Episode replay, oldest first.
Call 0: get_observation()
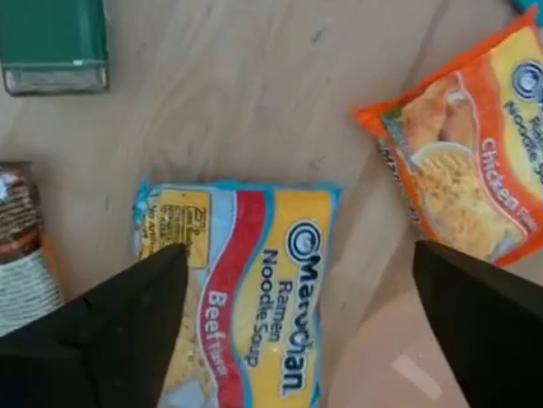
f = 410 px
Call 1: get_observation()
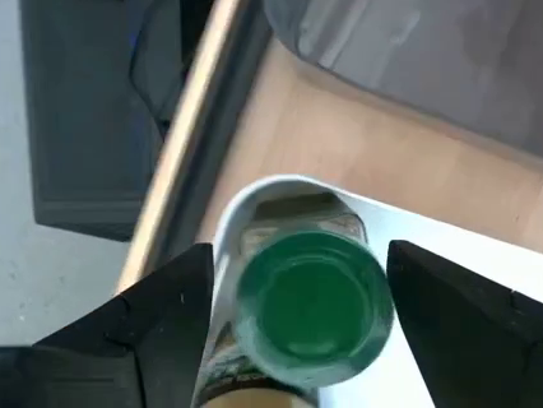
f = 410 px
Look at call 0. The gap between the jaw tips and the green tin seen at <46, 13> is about 14 cm.
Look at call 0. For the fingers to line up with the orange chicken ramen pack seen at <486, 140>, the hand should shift 12 cm right.
